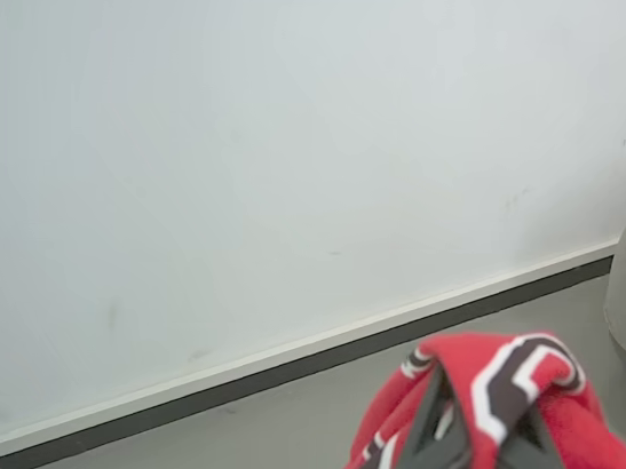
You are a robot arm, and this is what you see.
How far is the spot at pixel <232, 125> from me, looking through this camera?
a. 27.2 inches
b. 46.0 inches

a

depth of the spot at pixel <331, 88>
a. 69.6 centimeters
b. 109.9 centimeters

a

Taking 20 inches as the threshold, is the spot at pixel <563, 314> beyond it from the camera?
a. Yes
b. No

a

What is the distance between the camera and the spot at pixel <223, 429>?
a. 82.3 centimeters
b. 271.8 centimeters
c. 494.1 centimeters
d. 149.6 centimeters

a

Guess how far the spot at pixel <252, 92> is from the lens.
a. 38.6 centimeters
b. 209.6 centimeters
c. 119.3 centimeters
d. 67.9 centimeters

d

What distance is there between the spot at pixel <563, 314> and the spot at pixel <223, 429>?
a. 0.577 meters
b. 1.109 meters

a

